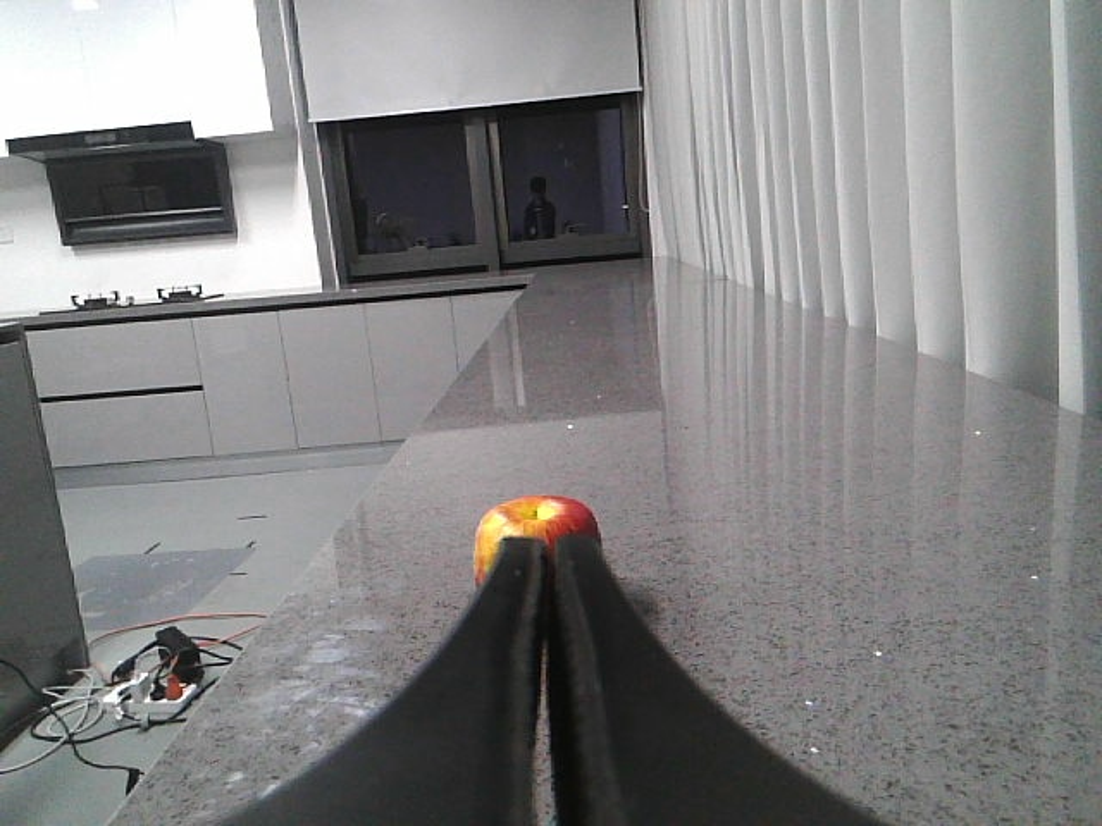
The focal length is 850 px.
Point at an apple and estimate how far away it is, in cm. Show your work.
Pixel: (538, 517)
Edges: (476, 549), (587, 508)
Apparent size = √((587 - 476)² + (549 - 508)²) = 118 px
Real size ≈ 6.5 cm
Depth = focal length · real size / apparent size = 850 · 6.5 / 118 = 46.8 cm
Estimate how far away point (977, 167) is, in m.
0.919
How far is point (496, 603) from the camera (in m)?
0.098
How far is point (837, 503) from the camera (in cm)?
61.0
